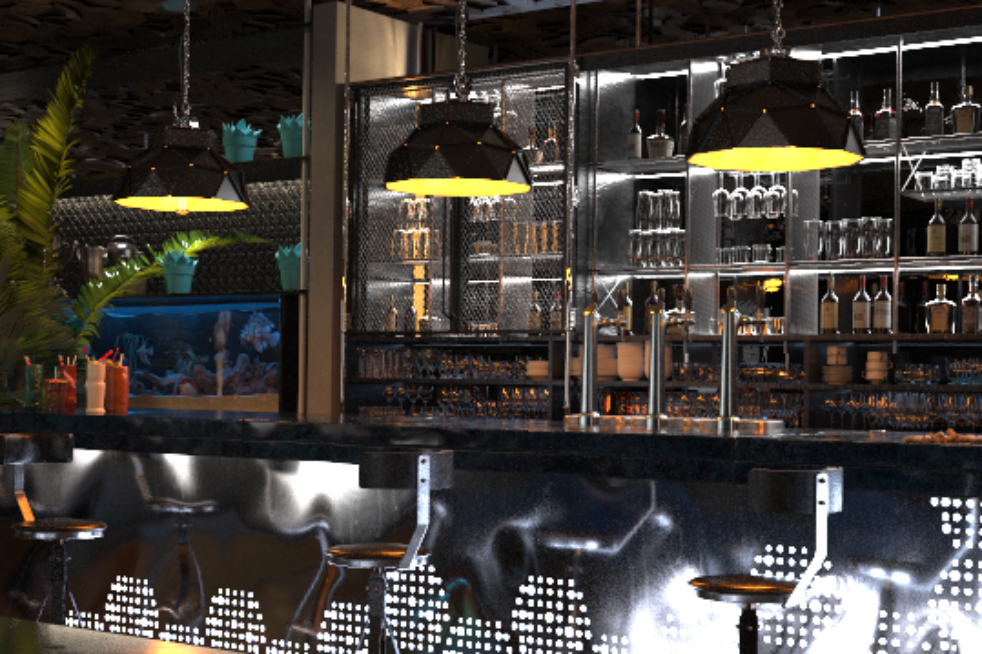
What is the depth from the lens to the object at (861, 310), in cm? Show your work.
Edge pixels: (861, 281), (861, 333)
Real span across the line of sight ≈ 26.0 cm
Span in pixels = 333 - 281 = 52 px
Focal length ≈ 1620 px
Depth = focal length · real span / span in pixels = 1620 · 26.0 / 52 = 810.0 cm
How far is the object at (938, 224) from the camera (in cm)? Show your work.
Edge pixels: (937, 200), (937, 257)
Real span across the line of sight ≈ 27.2 cm
Span in pixels = 257 - 200 = 57 px
Depth = focal length · real span / span in pixels = 1620 · 27.2 / 57 = 773.1 cm
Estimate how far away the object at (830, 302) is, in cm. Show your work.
Edge pixels: (830, 277), (830, 335)
Real span across the line of sight ≈ 28.7 cm
Span in pixels = 335 - 277 = 58 px
Depth = focal length · real span / span in pixels = 1620 · 28.7 / 58 = 801.6 cm
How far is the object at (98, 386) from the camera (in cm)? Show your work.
Edge pixels: (98, 358), (95, 415)
Real span across the line of sight ≈ 24.2 cm
Span in pixels = √((98 - 95)² + (415 - 358)²) = 57 px
Depth = focal length · real span / span in pixels = 1620 · 24.2 / 57 = 687.8 cm
